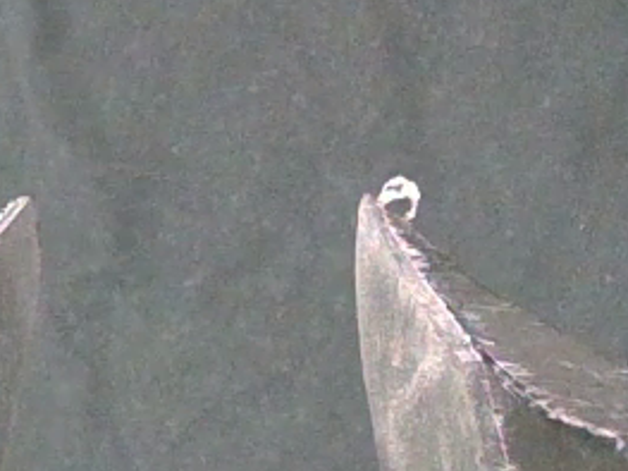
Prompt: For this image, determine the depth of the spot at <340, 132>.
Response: Roughly 28.0 centimetres.

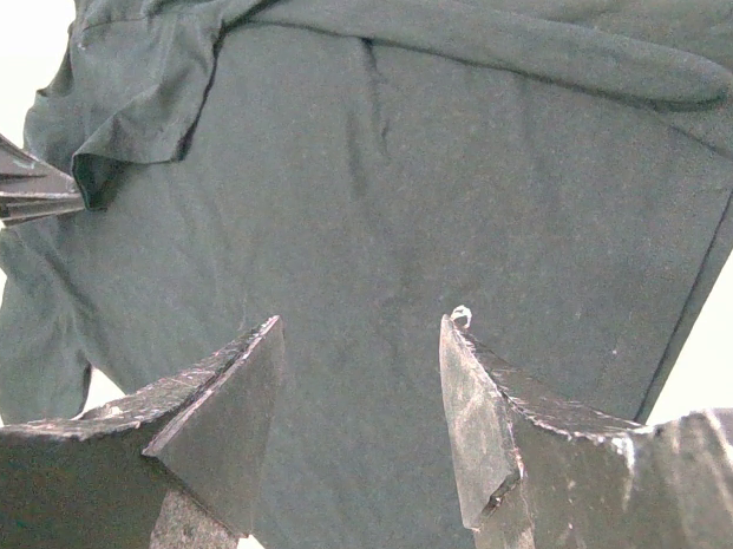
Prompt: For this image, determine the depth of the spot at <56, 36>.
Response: Roughly 57.6 centimetres.

